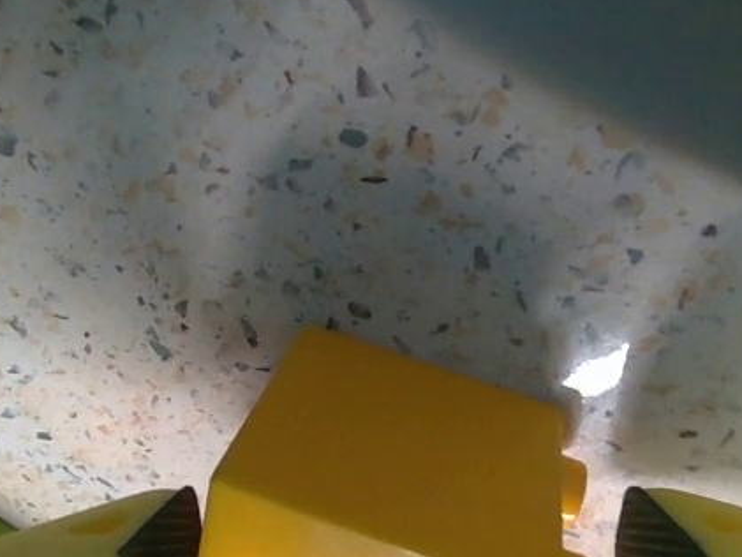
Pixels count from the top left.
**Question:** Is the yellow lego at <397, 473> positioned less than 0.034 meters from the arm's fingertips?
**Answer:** yes

